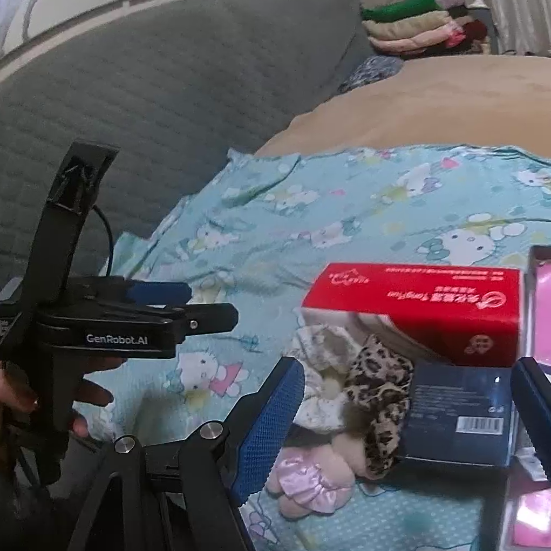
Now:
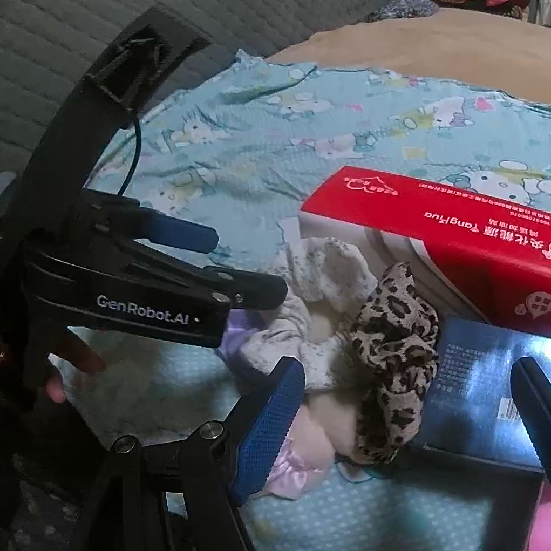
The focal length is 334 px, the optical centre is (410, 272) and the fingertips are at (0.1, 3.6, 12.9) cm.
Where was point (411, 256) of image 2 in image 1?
[381, 327]
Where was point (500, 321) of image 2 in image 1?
[456, 361]
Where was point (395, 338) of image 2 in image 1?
[375, 386]
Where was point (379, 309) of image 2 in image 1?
[361, 369]
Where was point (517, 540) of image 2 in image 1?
[497, 523]
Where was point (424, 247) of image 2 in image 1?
[389, 319]
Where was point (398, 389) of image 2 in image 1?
[382, 420]
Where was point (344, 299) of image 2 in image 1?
[343, 365]
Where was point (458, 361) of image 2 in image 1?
[426, 395]
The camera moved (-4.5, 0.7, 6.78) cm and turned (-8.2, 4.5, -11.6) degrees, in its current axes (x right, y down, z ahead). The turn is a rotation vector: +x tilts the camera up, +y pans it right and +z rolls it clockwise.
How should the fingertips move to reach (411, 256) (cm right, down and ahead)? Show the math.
In image 1: (381, 327)
Lens distortion: small
With the camera's turn undone = (381, 327) rotated by (8.2, -4.5, 11.6) degrees = (349, 270)
Parallax in x = 349 - 411 = -62 px
Pixels from centre = 349 - 410 = -61 px
Depth = (focal length * move right - pixels from centre * move ahead) / parallax = (334 * (-4.5) - (-61) * 6.78) / (-62) = (-1503 - (-413.58)) / (-62) = -1089.42 / (-62) = 17.6 cm
Right of the camera = (x - centre x) * depth / focal length = (411 - 410) * 17.6 / 334 = 0.1 cm
Down from the camera = (y - centre y) * depth / focal length = (256 - 272) * 17.6 / 334 = -0.8 cm
From the fingertips = (right, down, depth) - fingertips = (0.1, -0.8, 17.6) - (0.1, 3.6, 12.9) = (0.0, -4.4, 4.7) cm
Between the fingers? no
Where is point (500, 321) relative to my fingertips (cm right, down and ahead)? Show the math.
In image 1: (456, 361)
Lens distortion: small
With the camera's turn undone = (456, 361) rotated by (8.2, -4.5, 11.6) degrees = (415, 316)
Parallax in x = 415 - 500 = -85 px
Pixels from centre = 415 - 410 = 5 px
Depth = (focal length * move right - pixels from centre * move ahead) / parallax = (334 * (-4.5) - 5 * 6.78) / (-85) = (-1503 - 33.9) / (-85) = -1536.9 / (-85) = 18.1 cm
Right of the camera ≈ 5.0 cm
Down from the camera ≈ 2.7 cm
From the fingertips = (right, down, depth) - fingertips = (5.0, 2.7, 18.1) - (0.1, 3.6, 12.9) = (4.9, -0.9, 5.2) cm
Between the fingers? no
